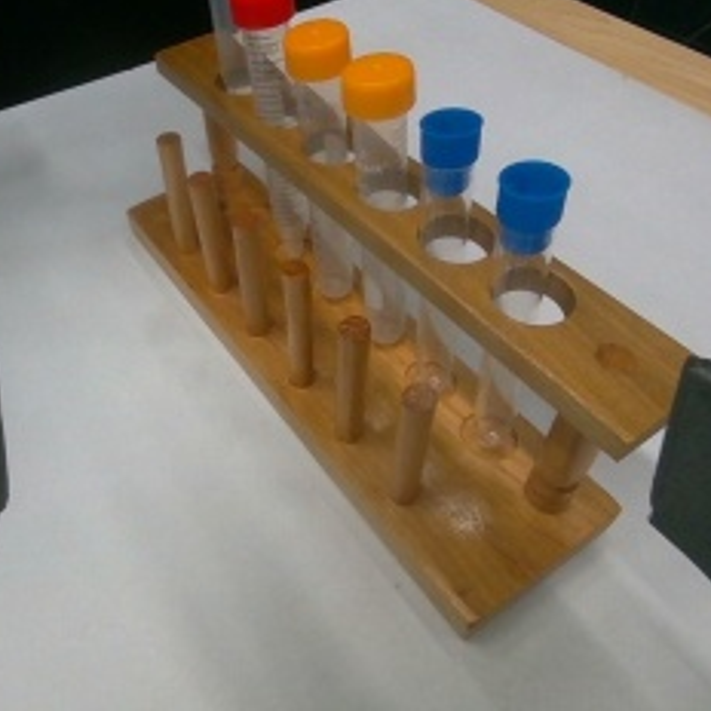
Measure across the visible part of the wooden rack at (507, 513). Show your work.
True size ≈ 24.6 cm
Edges: (203, 39), (601, 528)
Apparent size = √((601 − 203)² + (528 − 39)²) = 630 px
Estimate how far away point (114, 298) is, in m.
0.313
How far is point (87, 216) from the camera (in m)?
0.355
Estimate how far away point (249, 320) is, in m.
0.266
